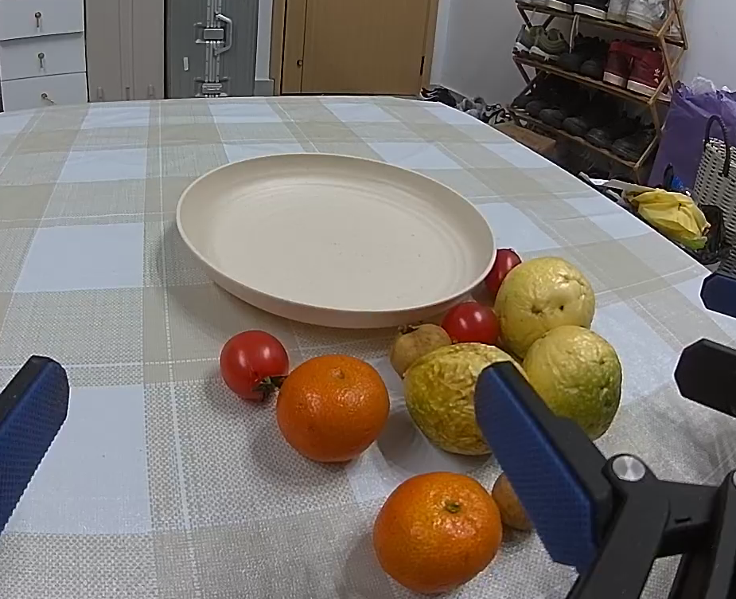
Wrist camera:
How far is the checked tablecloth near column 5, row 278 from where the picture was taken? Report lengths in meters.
About 0.26 meters.
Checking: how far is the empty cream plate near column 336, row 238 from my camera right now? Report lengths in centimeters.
About 36 centimeters.
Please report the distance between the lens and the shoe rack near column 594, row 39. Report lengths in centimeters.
About 186 centimeters.
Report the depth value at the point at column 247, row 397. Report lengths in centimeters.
About 23 centimeters.
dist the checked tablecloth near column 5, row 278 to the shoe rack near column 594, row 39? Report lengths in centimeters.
About 237 centimeters.
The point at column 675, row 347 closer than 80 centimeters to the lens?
Yep.
